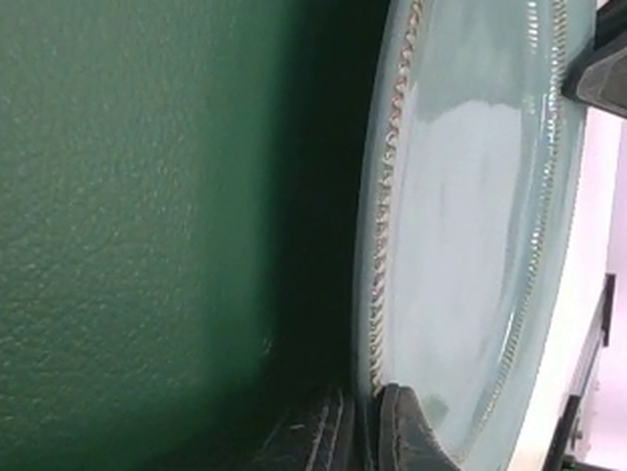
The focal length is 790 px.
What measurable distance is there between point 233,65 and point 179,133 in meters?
0.016

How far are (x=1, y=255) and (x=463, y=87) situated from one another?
5.74 inches

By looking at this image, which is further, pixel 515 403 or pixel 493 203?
pixel 515 403

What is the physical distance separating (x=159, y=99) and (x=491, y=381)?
0.191 metres

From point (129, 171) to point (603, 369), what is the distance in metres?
0.883

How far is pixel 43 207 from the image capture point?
0.303ft

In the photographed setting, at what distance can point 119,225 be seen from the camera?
0.342ft

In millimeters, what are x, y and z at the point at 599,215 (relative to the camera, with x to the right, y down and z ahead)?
(234, -17, 622)

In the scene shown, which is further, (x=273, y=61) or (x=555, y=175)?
(x=555, y=175)

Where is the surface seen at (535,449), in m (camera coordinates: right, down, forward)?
(0.148, 0.142, 0.500)

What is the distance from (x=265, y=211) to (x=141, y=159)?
0.114ft

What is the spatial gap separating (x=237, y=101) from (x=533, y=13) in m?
0.156

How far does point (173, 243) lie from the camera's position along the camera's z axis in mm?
115

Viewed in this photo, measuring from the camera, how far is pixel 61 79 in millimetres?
93

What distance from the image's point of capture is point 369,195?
0.415 feet

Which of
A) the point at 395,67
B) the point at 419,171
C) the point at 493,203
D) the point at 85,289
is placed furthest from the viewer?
the point at 493,203

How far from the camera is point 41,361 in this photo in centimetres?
9.5

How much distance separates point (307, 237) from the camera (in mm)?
153

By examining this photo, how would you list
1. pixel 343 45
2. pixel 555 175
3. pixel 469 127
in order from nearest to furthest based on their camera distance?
1. pixel 343 45
2. pixel 469 127
3. pixel 555 175

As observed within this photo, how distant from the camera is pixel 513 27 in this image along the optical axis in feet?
0.782

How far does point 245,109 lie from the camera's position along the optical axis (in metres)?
0.128

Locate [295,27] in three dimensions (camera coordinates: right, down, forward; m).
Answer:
(-0.003, -0.035, 0.138)

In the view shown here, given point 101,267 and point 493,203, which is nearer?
point 101,267
